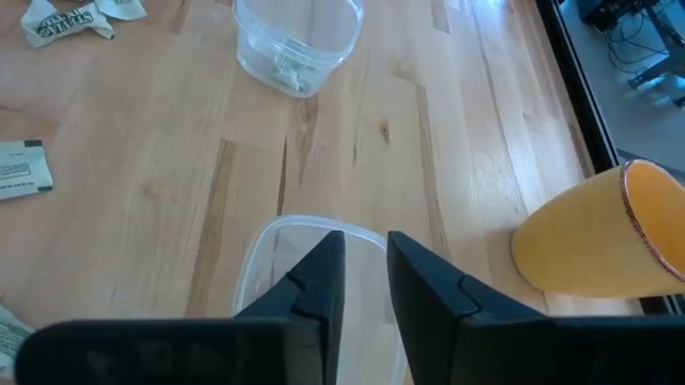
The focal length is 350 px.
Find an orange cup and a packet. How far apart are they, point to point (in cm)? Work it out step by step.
Orange cup: pixel (597, 245), depth ≈ 22.0 cm
Packet: pixel (48, 26), depth ≈ 20.9 cm
Offset in the image plane ≈ 36.6 cm
Depth offset = 22.0 − 20.9 = 1.1 cm
Distance = √(offset in the image plane² + depth offset²) = √(36.6² + 1.1²) = 36.6 cm
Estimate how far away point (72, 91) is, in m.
0.210
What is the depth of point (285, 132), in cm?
25.8
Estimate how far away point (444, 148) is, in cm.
31.7
